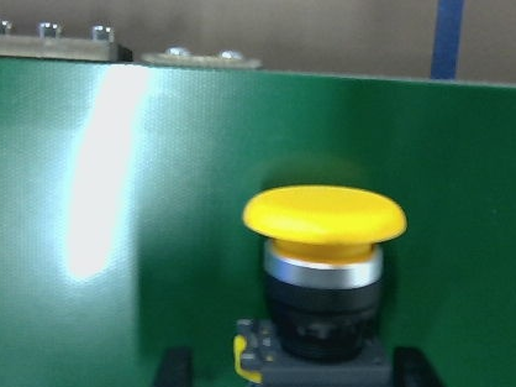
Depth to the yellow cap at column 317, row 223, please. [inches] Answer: 5.3
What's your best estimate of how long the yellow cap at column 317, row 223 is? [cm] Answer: 4.0
